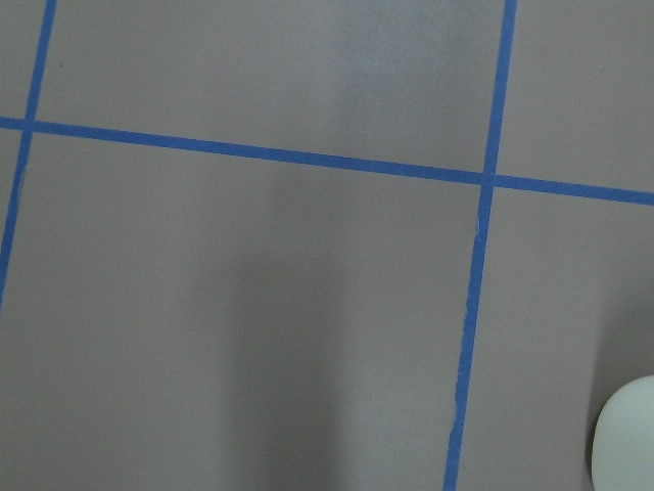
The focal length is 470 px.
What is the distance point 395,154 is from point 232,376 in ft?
0.751

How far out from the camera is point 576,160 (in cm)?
38.1

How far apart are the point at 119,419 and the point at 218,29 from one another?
0.344m

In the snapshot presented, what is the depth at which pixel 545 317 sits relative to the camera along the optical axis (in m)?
0.376

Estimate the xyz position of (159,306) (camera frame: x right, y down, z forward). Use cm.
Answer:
(-14.3, 5.3, 40.0)

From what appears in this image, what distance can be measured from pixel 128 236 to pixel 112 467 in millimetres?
195

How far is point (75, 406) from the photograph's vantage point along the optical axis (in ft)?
1.316

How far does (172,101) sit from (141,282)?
15.8cm

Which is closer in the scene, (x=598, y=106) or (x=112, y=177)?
(x=598, y=106)

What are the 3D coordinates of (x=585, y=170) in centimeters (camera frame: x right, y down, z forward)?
(20.7, -5.9, 38.0)

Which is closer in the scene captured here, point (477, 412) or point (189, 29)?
point (477, 412)

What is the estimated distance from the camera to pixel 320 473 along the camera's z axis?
1.256ft

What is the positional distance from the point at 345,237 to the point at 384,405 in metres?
0.139

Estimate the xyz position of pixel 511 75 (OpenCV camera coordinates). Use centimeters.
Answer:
(15.1, -13.9, 38.9)

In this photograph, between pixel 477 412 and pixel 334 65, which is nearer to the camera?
pixel 477 412

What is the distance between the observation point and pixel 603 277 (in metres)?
0.374

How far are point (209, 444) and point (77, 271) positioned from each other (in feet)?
0.610

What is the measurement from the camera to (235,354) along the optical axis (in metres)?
0.393

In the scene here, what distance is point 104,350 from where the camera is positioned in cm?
40.2

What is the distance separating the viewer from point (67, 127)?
0.416 m

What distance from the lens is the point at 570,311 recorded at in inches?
14.76
